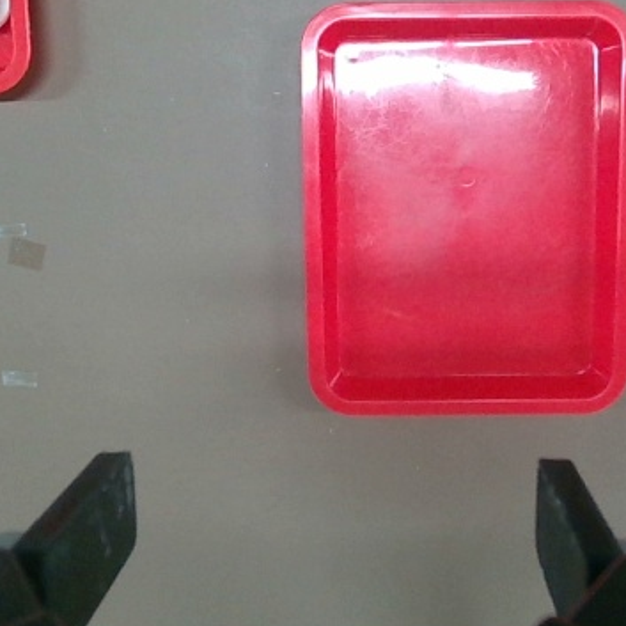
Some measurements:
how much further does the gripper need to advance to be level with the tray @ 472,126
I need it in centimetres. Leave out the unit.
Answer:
41.5
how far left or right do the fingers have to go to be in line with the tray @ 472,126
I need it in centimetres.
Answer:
8.5 right
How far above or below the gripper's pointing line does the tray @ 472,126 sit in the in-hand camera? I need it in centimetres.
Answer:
9.1 up
